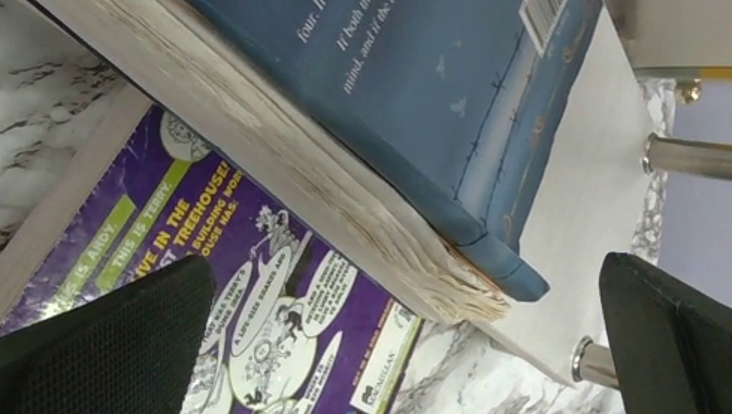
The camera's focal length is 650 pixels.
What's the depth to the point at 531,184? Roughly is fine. 22 cm
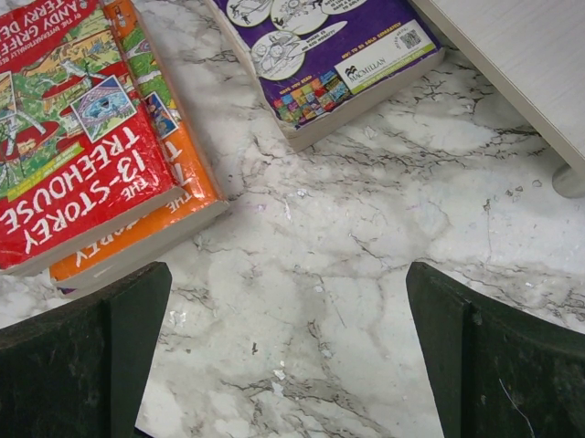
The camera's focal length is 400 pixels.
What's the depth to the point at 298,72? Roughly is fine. 29 cm
